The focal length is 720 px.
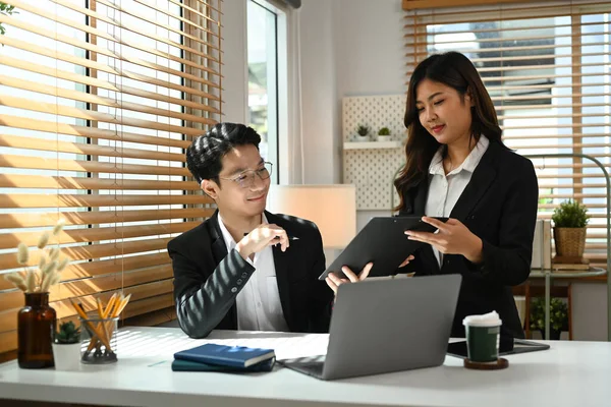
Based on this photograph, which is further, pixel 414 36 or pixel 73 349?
pixel 414 36

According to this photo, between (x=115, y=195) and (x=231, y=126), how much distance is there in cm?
44

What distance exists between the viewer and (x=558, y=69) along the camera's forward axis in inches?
167

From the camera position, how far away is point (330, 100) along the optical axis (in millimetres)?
4270

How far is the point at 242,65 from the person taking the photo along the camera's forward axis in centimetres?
320

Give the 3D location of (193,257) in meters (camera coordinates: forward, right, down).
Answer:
(2.06, -0.32, 0.16)

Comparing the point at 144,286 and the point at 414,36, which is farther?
the point at 414,36

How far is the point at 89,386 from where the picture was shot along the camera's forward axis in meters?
1.42

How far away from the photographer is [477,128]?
7.04 ft

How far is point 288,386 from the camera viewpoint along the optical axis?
4.58 ft

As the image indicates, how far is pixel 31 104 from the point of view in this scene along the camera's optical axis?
1854mm

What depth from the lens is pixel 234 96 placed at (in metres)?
3.12

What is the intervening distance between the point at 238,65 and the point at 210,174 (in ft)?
3.77

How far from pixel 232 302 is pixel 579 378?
0.88 metres

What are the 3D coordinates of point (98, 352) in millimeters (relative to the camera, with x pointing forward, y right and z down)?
(1621, -465, 335)

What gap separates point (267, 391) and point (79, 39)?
142 centimetres

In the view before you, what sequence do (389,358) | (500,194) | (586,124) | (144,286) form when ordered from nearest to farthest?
1. (389,358)
2. (500,194)
3. (144,286)
4. (586,124)

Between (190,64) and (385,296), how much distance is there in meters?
1.50

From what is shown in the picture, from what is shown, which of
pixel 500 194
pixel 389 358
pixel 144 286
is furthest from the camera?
pixel 144 286

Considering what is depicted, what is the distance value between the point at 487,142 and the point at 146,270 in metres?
1.18

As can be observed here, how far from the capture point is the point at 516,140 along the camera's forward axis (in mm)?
4289

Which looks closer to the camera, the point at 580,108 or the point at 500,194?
the point at 500,194

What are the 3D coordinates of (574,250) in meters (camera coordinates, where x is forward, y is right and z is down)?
(3.67, 1.37, 0.24)
